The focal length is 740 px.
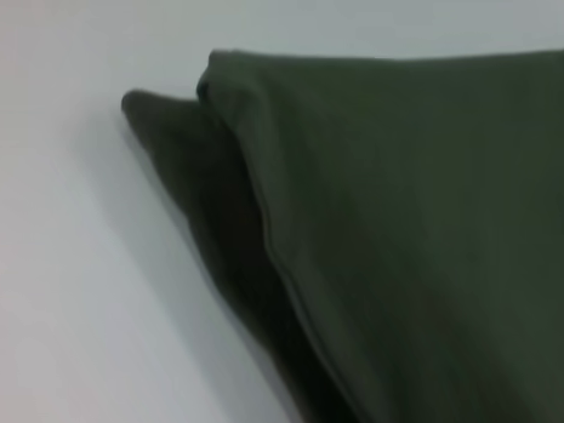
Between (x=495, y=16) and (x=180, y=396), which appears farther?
(x=495, y=16)

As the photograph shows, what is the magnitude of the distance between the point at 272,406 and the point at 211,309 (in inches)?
1.57

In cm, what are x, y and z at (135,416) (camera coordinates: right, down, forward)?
(-4.3, 6.0, 21.6)

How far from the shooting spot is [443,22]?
432mm

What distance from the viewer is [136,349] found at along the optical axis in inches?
9.10

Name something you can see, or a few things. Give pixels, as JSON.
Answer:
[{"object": "shirt", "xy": [472, 262]}]

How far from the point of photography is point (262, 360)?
0.239m

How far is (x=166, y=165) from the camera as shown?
0.276m

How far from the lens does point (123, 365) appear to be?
0.226 m

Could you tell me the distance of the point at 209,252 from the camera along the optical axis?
0.261 meters

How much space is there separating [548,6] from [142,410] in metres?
0.387

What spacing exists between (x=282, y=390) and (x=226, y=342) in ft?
0.080

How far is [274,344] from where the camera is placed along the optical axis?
242 mm

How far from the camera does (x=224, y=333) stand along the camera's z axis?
0.798 ft

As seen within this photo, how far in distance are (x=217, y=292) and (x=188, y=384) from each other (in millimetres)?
39

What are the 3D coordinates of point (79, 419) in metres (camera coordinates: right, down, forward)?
(-0.058, 0.060, 0.211)
